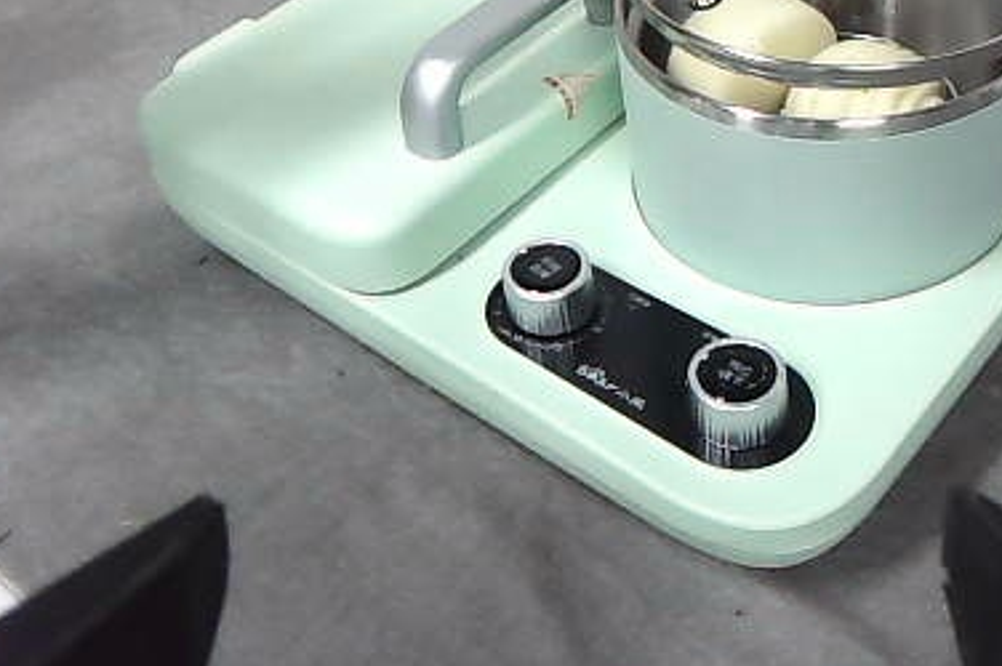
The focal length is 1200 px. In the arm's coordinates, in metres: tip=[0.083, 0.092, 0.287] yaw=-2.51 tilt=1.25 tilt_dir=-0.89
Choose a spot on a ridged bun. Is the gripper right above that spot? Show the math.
Ridged bun: at (859, 105)
Spot straight below the gripper: below the image
Offset right in the image: about 0.073 m
Offset up in the image: about 0.252 m
Image right, in the arm's axes = (cos(yaw), sin(yaw)) = (cos(-2.51), sin(-2.51)) = (-0.807, -0.590)
Image up, in the arm's axes = (-sin(yaw), cos(yaw)) = (0.590, -0.807)
Move = offset right * image right + offset up * image up = 0.073 * (-0.807, -0.590) + 0.252 * (0.590, -0.807) = (0.090, -0.246) m
Target = tip + move = (0.083, 0.092) + (0.090, -0.246) = (0.173, -0.154) m
Length of the move = sqrt(0.090^2 + (-0.246)^2) = 0.262 m
Lined up (within 0.02 m)? 0.262 >= 0.02, so no
